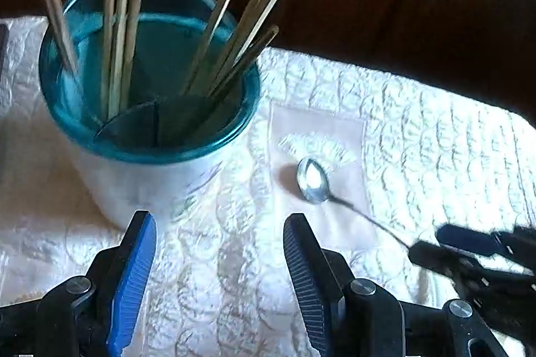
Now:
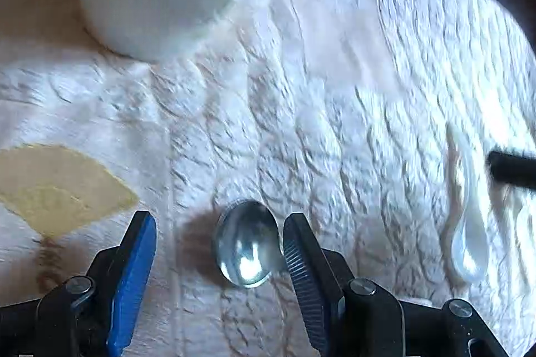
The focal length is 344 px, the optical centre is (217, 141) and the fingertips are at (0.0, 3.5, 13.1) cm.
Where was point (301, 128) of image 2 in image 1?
[260, 289]
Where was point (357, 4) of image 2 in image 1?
[340, 160]
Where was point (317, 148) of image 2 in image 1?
[270, 308]
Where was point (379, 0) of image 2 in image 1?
[364, 151]
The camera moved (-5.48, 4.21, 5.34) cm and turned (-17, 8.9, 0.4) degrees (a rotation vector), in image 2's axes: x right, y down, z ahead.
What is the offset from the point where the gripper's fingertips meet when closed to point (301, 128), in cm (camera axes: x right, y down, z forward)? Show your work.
Match in image 1: (260, 289)
Lens distortion: significant, but it mostly cancels in the depth
With the camera's turn undone = (260, 289) rotated by (17, -8.9, -0.4) degrees = (205, 178)
Parallax in x = 205 - 301 = -96 px
Pixels from centre = 205 - 217 = -12 px
Depth = (focal length × move right - pixels from centre × move ahead) / parallax = (344 × (-5.48) - (-12) × 5.34) / (-96) = (-1885.12 - (-64.08)) / (-96) = -1821.04 / (-96) = 19.0 cm
Right of the camera ≈ 4.8 cm
Down from the camera ≈ -0.8 cm
Offset = (right, down, depth) - fingertips = (4.8, -0.8, 19.0) - (0.0, 3.5, 13.1) = (4.8, -4.3, 5.9) cm
Between the fingers? no
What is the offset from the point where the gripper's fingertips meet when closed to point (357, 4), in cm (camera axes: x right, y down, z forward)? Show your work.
Match in image 1: (340, 160)
Lens distortion: too large to triangulate
Depth ≈ 26.3 cm
Right of the camera ≈ 12.0 cm
Down from the camera ≈ -11.8 cm
Offset = (right, down, depth) - fingertips = (12.0, -11.8, 26.3) - (0.0, 3.5, 13.1) = (12.0, -15.3, 13.2) cm
Between the fingers? no
